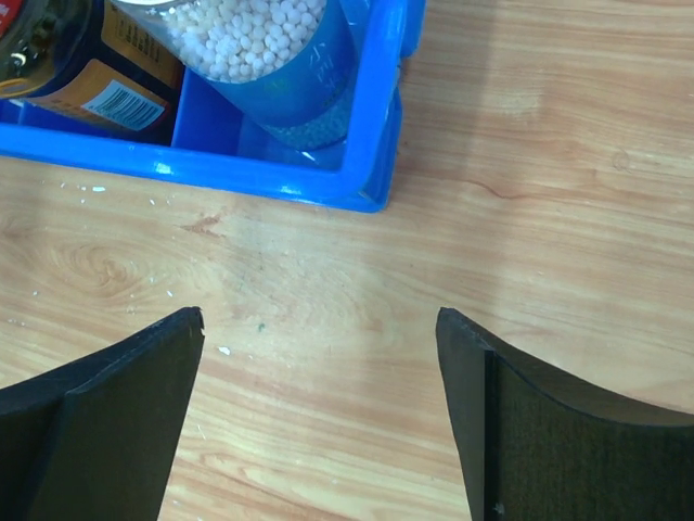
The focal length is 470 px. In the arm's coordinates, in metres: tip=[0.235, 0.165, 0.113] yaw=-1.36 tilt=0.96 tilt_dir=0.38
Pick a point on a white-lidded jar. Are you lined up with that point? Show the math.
White-lidded jar: at (268, 48)
Spot straight below the gripper: (368, 308)
Gap right in the picture ≈ -0.013 m
Gap up in the picture ≈ 0.085 m
Picture right, in the arm's axes = (cos(yaw), sin(yaw)) = (cos(-1.36), sin(-1.36)) = (0.209, -0.978)
Picture up, in the arm's axes = (-sin(yaw), cos(yaw)) = (0.978, 0.209)
Move = gap right · picture right + gap up · picture up = -0.013 · (0.209, -0.978) + 0.085 · (0.978, 0.209) = (0.080, 0.030) m
Goal = tip + move = (0.235, 0.165) + (0.080, 0.030) = (0.315, 0.195) m
Length of the move = √(0.080² + 0.030²) = 0.085 m
Lined up (within 0.02 m)? 0.085 ≥ 0.02, so no
